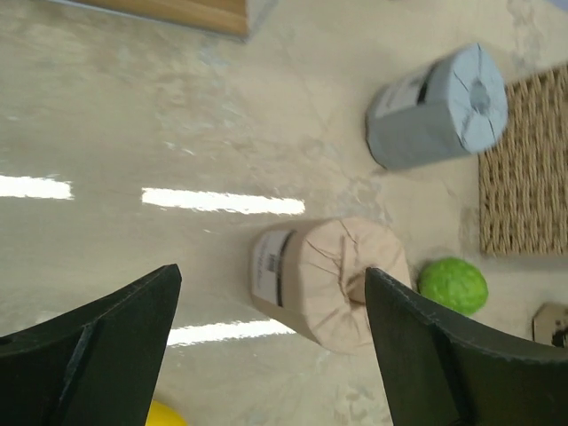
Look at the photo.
(1) Measuring the gap starting at the gripper and ending at the green fruit at <450, 281>, which direction would the ruler point, from the camera's view, right or left?
Solution: Right
(2) Which way should the wrist shift in the image, left or right, to go from hovering above the tan paper-wrapped roll at <308, 266> to hovering above the green fruit at <450, 281>?
Solution: Right
